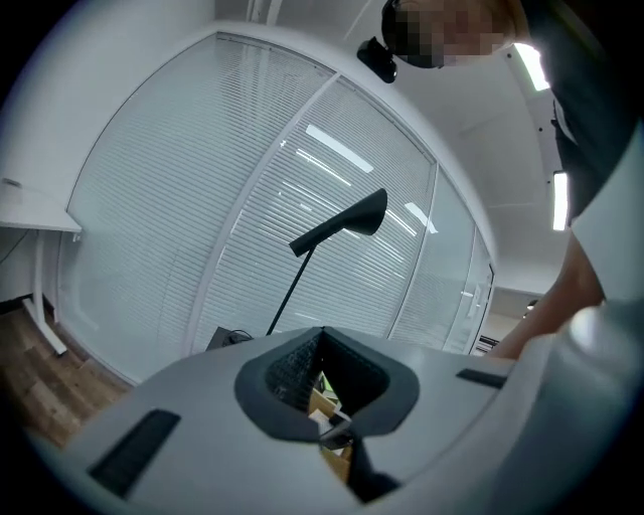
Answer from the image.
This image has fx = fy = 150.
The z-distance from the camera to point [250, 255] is 23.1 in.
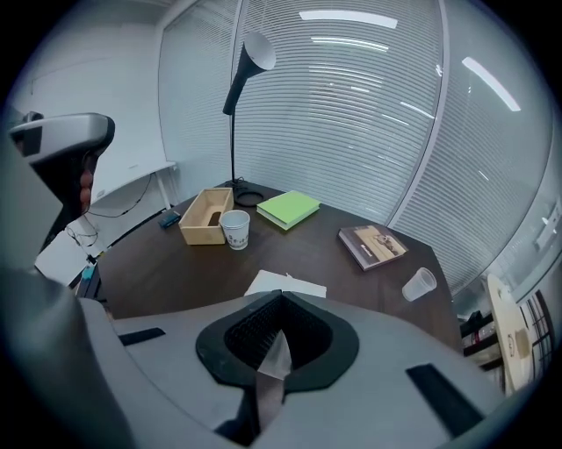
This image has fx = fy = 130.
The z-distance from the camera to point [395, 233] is 19.9 in.
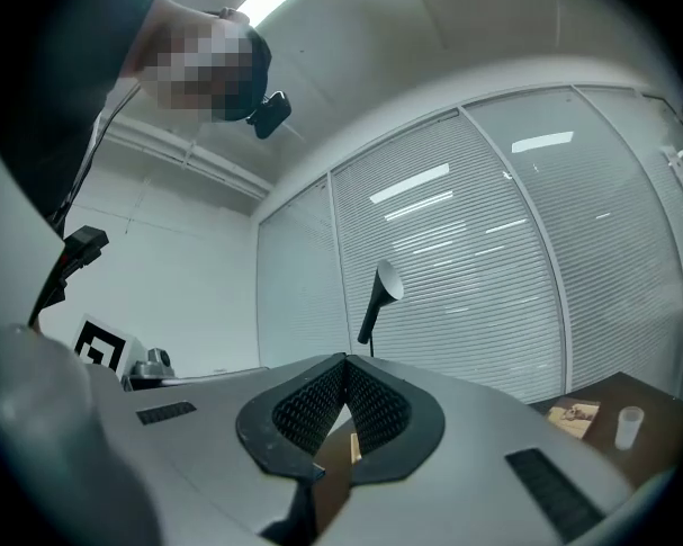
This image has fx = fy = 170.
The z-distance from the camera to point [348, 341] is 37.0 in.
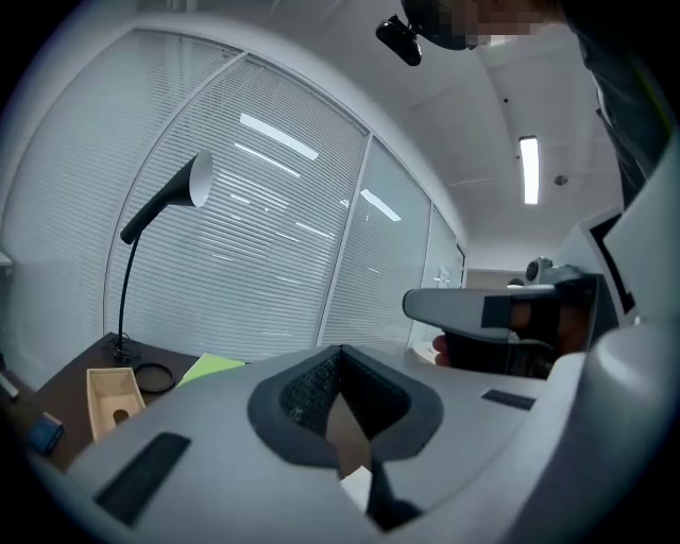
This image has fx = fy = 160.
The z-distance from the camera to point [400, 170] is 49.1 in.
